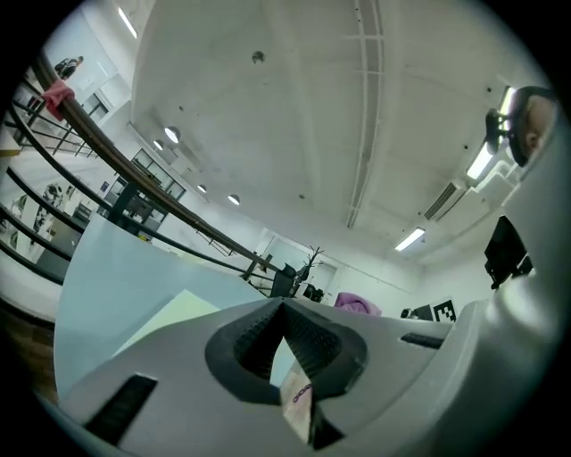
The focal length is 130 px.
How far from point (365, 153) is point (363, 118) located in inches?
28.81

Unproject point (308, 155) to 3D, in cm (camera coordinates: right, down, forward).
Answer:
(54.7, -174.6, 304.1)

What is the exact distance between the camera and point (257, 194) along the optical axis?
6.18 metres

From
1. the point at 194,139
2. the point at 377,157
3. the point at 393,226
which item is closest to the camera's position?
the point at 377,157

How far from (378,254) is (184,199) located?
993.7 cm

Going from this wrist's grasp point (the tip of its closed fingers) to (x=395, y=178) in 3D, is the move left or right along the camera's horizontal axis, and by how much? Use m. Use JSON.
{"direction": "right", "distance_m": 2.185}

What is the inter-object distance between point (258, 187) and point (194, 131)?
11.309 feet

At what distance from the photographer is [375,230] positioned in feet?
12.84

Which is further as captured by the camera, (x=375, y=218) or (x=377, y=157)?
(x=375, y=218)

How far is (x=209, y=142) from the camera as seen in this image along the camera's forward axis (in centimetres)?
420.9

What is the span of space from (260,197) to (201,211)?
4.06 meters

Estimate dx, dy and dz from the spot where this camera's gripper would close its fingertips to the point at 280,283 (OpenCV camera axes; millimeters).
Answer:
(-89, 811, 1848)

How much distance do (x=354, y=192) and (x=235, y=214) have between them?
5.34 metres

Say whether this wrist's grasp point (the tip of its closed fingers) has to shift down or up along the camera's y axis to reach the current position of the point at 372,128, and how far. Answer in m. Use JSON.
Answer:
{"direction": "up", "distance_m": 1.653}

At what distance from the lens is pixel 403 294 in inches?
121.82

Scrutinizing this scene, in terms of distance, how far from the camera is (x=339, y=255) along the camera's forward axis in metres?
4.24

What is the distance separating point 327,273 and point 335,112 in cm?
538.2

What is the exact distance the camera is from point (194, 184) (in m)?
6.21

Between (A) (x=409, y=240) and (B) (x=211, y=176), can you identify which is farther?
(B) (x=211, y=176)

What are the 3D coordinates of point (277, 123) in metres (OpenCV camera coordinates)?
(-0.181, -2.361, 2.622)

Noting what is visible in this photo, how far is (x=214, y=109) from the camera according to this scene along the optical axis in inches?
109.26

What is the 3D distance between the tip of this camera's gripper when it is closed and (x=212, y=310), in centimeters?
37.8

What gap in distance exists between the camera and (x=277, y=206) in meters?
5.62

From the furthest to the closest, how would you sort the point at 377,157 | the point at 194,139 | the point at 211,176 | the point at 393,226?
the point at 211,176 > the point at 194,139 > the point at 393,226 > the point at 377,157

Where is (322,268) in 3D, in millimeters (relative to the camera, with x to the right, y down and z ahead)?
(1559, 1762, 5472)

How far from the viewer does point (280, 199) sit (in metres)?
5.65

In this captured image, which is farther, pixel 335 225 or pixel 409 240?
pixel 335 225
